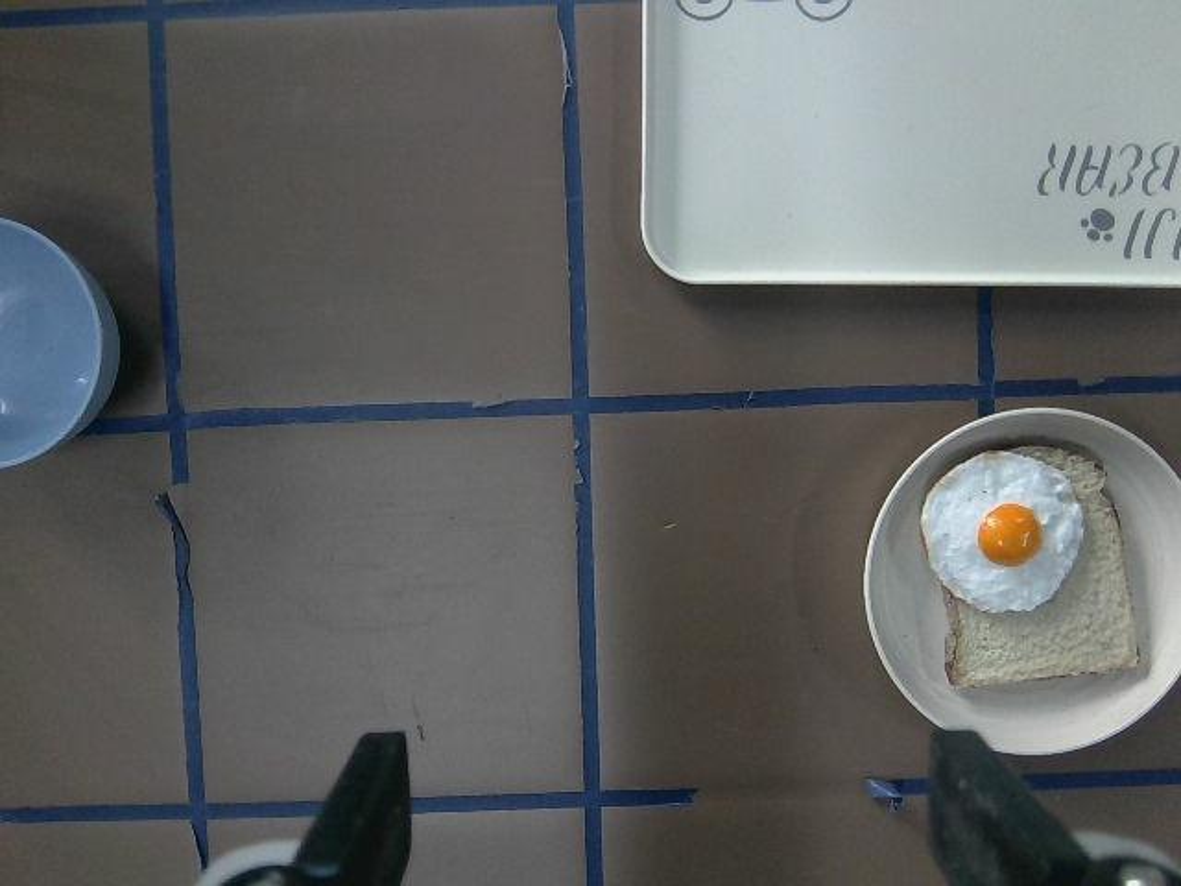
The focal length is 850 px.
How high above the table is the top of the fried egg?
About 1.4 inches.

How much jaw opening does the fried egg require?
About 3.6 inches.

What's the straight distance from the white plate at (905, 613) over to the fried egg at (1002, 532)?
About 2.9 inches.

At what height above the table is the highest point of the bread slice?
About 0.7 inches.

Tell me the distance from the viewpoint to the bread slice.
About 19.5 inches.

